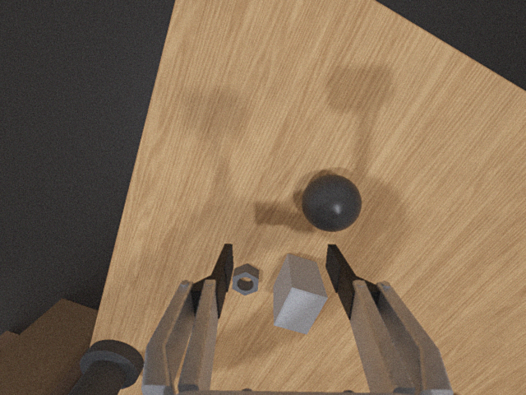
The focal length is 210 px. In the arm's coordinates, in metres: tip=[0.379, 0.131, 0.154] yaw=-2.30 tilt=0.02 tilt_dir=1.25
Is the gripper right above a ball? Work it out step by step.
Ball: pixel (331, 202)
Going straight down, the gripper lands at: (277, 216)
Error right in the picture ≈ 0.045 m
Error up in the picture ≈ 0.038 m
Picture right, in the arm's axes = (cos(yaw), sin(yaw)) = (cos(-2.30), sin(-2.30)) = (-0.666, -0.746)
Picture up, in the arm's axes = (-sin(yaw), cos(yaw)) = (0.746, -0.666)
Move = error right · picture right + error up · picture up = 0.045 · (-0.666, -0.746) + 0.038 · (0.746, -0.666) = (-0.002, -0.059) m
Target = tip + move = (0.379, 0.131) + (-0.002, -0.059) = (0.377, 0.072) m
Distance to move = √((-0.002)² + (-0.059)²) = 0.059 m
Lined up (within 0.02 m)? 0.059 ≥ 0.02, so no
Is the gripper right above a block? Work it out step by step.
Block: pixel (297, 295)
Going straight down, the gripper lands at: (277, 216)
Error right in the picture ≈ 0.020 m
Error up in the picture ≈ -0.058 m
Picture right, in the arm's axes = (cos(yaw), sin(yaw)) = (cos(-2.30), sin(-2.30)) = (-0.666, -0.746)
Picture up, in the arm's axes = (-sin(yaw), cos(yaw)) = (0.746, -0.666)
Move = error right · picture right + error up · picture up = 0.020 · (-0.666, -0.746) + (-0.058) · (0.746, -0.666) = (-0.057, 0.024) m
Target = tip + move = (0.379, 0.131) + (-0.057, 0.024) = (0.322, 0.155) m
Distance to move = √((-0.057)² + 0.024²) = 0.062 m
Lined up (within 0.02 m)? 0.062 ≥ 0.02, so no
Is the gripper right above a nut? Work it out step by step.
Nut: pixel (245, 285)
Going straight down, the gripper lands at: (277, 216)
Error right in the picture ≈ -0.040 m
Error up in the picture ≈ -0.096 m
Picture right, in the arm's axes = (cos(yaw), sin(yaw)) = (cos(-2.30), sin(-2.30)) = (-0.666, -0.746)
Picture up, in the arm's axes = (-sin(yaw), cos(yaw)) = (0.746, -0.666)
Move = error right · picture right + error up · picture up = -0.040 · (-0.666, -0.746) + (-0.096) · (0.746, -0.666) = (-0.045, 0.094) m
Target = tip + move = (0.379, 0.131) + (-0.045, 0.094) = (0.334, 0.225) m
Distance to move = √((-0.045)² + 0.094²) = 0.104 m
Lined up (within 0.02 m)? 0.104 ≥ 0.02, so no
